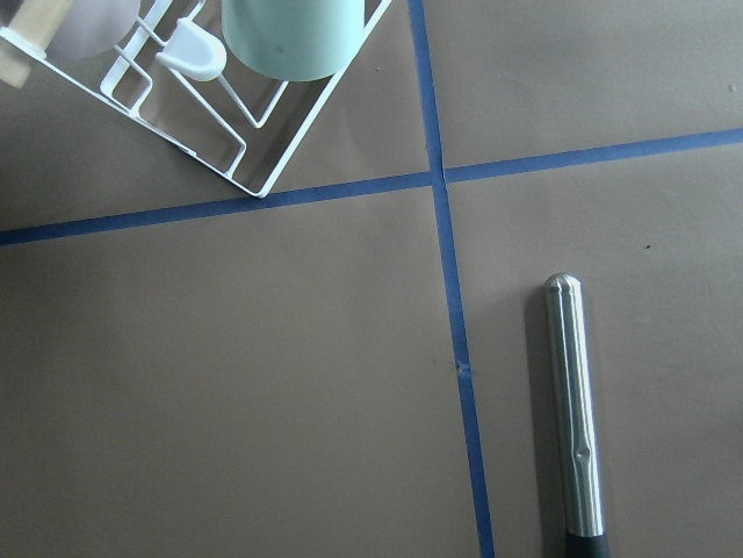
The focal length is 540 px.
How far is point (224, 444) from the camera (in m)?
0.38
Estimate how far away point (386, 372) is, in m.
0.38
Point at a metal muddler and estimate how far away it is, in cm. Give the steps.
Location: (578, 450)
Opposite edges: (557, 417), (592, 415)
Span in the image = sqrt((592 - 557)**2 + (417 - 415)**2) = 35 px
True span ~ 2.2 cm
Depth = focal length * true span / span in the image = 540 * 2.2 / 35 = 33.9 cm
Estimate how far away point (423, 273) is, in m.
0.37
